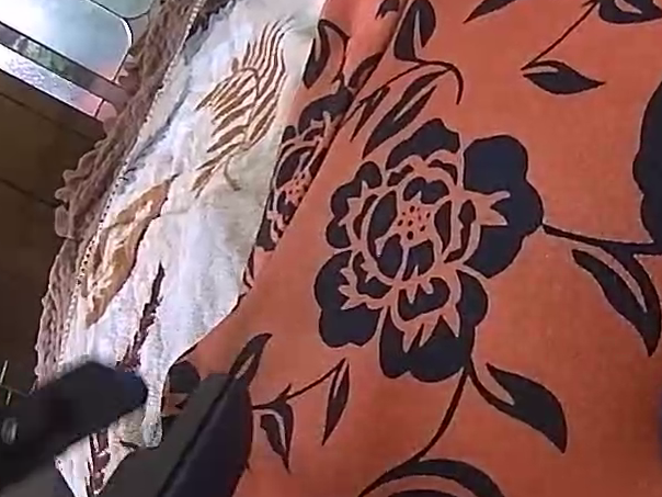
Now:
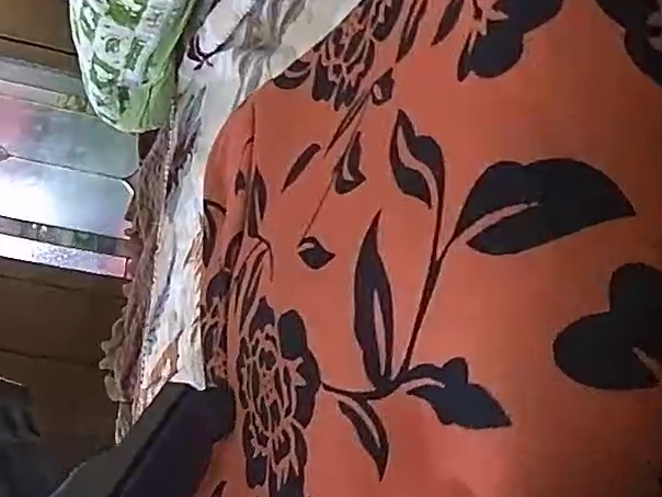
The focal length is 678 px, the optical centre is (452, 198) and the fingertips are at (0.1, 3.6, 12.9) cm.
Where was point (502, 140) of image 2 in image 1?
out of view
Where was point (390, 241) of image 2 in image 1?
out of view
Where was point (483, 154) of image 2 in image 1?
out of view
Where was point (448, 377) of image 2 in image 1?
out of view
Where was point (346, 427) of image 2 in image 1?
[583, 282]
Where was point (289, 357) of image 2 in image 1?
[481, 189]
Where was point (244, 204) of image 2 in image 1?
[393, 27]
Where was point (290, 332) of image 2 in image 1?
[491, 161]
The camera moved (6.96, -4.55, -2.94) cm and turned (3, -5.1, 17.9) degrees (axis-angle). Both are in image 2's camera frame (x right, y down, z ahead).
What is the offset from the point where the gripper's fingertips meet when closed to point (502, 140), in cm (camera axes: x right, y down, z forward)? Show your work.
Match in image 1: out of view, so can't triangulate
Depth by eye ≈ 12.4 cm
Right of the camera = (x − centre x) × depth ÷ focal length = (502 − 452) × 12.4 ÷ 678 = 0.9 cm
Down from the camera = (y − centre y) × depth ÷ focal length = (140 − 198) × 12.4 ÷ 678 = -1.1 cm
Offset = (right, down, depth) − fingertips = (0.9, -1.1, 12.4) − (0.1, 3.6, 12.9) = (0.8, -4.7, -0.5) cm
Between the fingers? no
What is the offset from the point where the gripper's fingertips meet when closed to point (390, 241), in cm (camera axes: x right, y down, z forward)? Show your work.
Match in image 1: out of view, so can't triangulate
Depth by eye ≈ 14.9 cm
Right of the camera = (x − centre x) × depth ÷ focal length = (390 − 452) × 14.9 ÷ 678 = -1.4 cm
Down from the camera = (y − centre y) × depth ÷ focal length = (241 − 198) × 14.9 ÷ 678 = 0.9 cm
Offset = (right, down, depth) − fingertips = (-1.4, 0.9, 14.9) − (0.1, 3.6, 12.9) = (-1.5, -2.7, 2.0) cm
Between the fingers? no
